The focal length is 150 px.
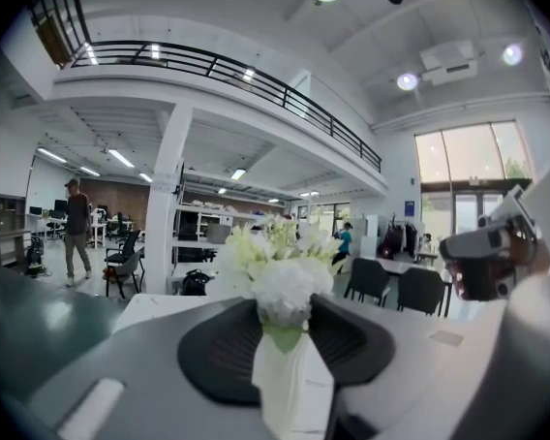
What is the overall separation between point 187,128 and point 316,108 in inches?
100.94

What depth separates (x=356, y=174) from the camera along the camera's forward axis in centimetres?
303.2

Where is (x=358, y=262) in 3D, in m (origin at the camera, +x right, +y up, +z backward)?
(0.877, -0.440, -1.362)

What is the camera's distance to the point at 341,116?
3273 millimetres

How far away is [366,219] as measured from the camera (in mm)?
4298

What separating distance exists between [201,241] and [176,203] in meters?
0.556

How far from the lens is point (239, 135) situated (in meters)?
2.429

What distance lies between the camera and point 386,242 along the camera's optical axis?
3433 millimetres

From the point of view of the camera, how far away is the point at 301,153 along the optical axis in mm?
2404

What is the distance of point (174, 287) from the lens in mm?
1573

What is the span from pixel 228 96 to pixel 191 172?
109.8cm

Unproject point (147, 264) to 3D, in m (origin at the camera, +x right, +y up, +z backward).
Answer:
(-1.388, -0.464, -1.271)

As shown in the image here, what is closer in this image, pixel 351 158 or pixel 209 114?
pixel 209 114

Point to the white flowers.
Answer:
(283, 284)

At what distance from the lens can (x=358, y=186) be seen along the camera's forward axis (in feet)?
14.782

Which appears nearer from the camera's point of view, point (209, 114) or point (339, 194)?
point (209, 114)

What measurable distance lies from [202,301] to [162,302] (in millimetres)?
148

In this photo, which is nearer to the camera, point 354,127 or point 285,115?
point 285,115
